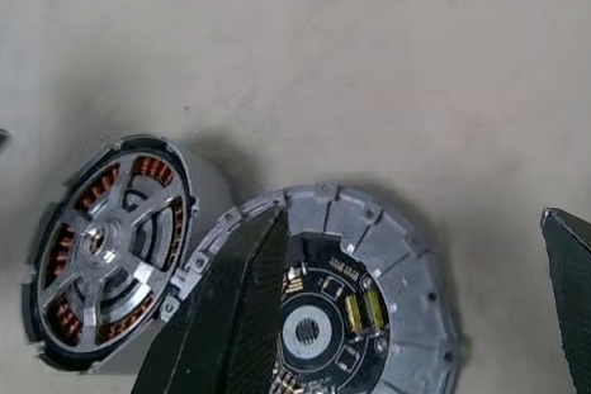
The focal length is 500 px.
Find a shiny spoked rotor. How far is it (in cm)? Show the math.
Location: (107, 250)
Endpoints: (53, 363), (165, 140)
Span in pixels = sqrt((165 - 53)^2 + (363 - 140)^2) = 250 px
True span: about 8.8 cm
Depth = focal length * true span / span in pixels = 500 * 8.8 / 250 = 17.6 cm
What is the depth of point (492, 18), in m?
0.178
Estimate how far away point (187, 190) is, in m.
0.179
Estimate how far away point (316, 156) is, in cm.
19.0
